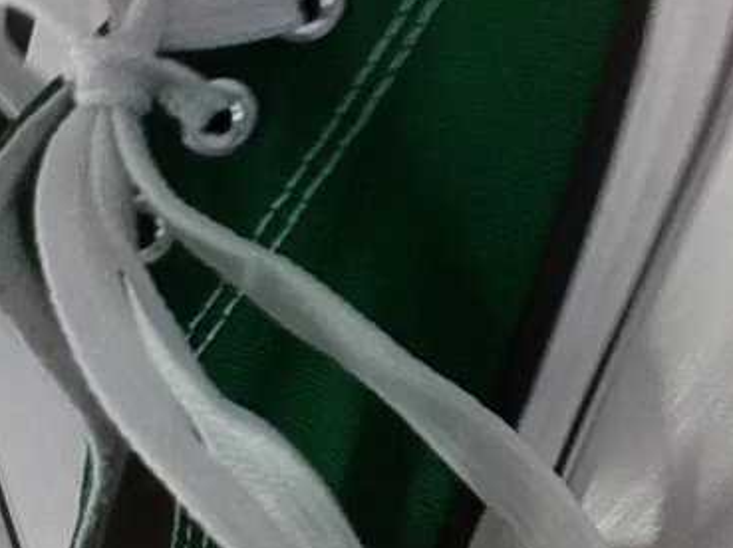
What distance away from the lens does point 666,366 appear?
0.293 feet

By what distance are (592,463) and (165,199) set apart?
0.07 m

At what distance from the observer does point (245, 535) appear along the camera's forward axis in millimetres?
75

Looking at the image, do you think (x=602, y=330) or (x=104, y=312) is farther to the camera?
(x=602, y=330)

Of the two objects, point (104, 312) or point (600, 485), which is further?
point (600, 485)

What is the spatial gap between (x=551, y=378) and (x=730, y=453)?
28mm

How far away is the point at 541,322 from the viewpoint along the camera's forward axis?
0.10m

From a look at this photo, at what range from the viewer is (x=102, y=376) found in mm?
73

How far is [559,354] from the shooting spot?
9.6 centimetres

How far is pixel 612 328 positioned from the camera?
0.10 meters

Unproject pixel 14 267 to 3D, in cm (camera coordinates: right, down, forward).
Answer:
(-4.5, -0.1, 7.9)

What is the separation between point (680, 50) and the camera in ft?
0.28

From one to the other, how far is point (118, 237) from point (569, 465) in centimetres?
7.2

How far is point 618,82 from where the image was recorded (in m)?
0.09

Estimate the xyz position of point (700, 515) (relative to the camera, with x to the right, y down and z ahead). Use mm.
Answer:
(46, 34, 83)

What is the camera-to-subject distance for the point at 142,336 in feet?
0.25

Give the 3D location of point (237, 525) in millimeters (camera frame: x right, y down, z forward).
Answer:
(-15, 29, 75)

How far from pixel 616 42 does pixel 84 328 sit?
79 mm

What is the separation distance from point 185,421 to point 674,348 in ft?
0.21

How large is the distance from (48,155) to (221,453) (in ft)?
0.14
